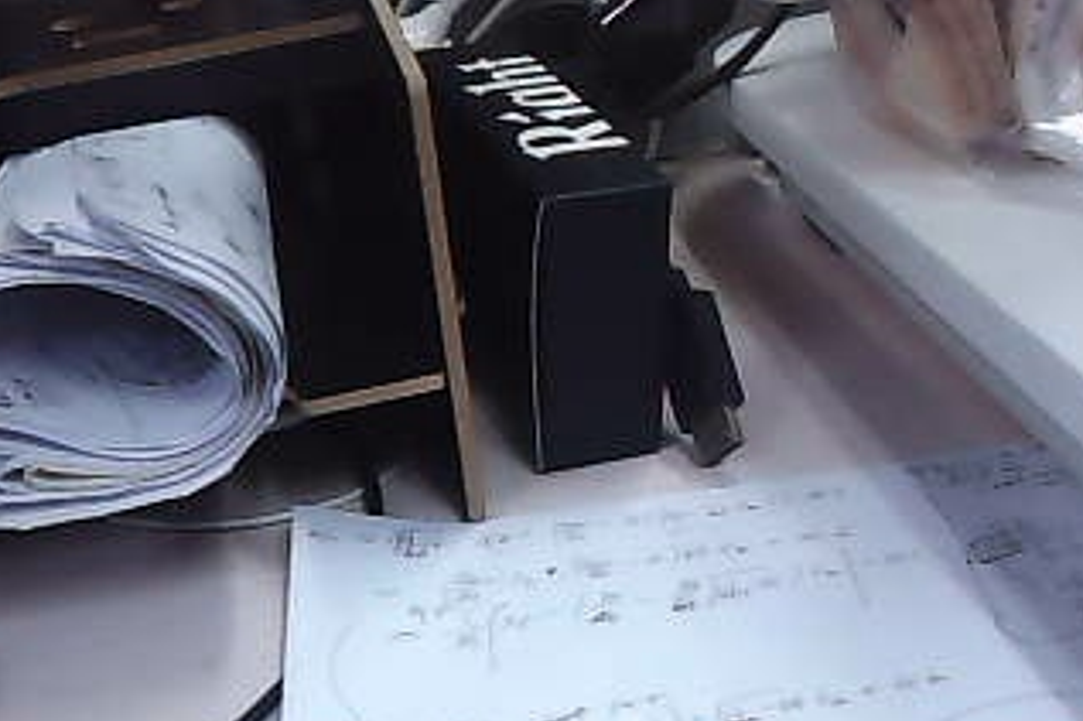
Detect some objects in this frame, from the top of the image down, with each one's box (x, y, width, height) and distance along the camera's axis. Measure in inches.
1. black box: [427, 48, 243, 424]; 15.7 in
2. black USB cable: [666, 270, 79, 198]; 16.8 in

